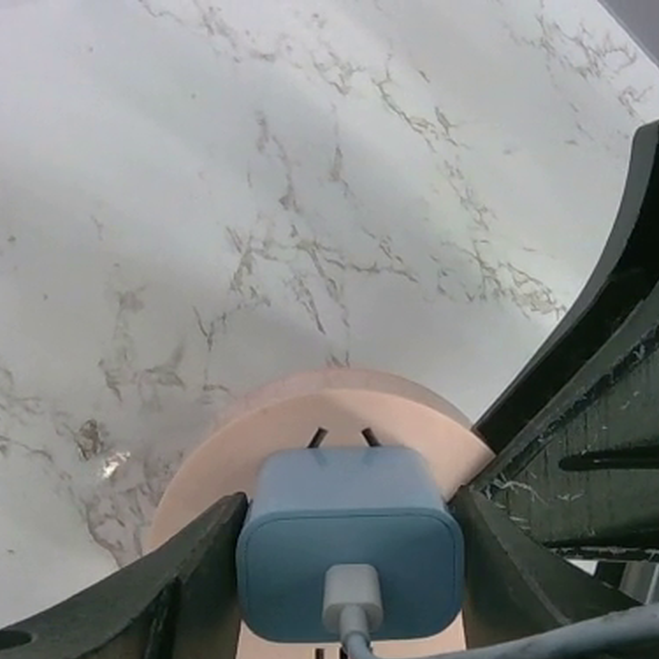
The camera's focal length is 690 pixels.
Sideways, where's the round pink socket at pixel column 366, row 422 compared to the fingertips? -> right by 0.4 cm
What is the remaining forward travel for the fingers to reach the round pink socket at pixel column 366, row 422? -> 2.4 cm
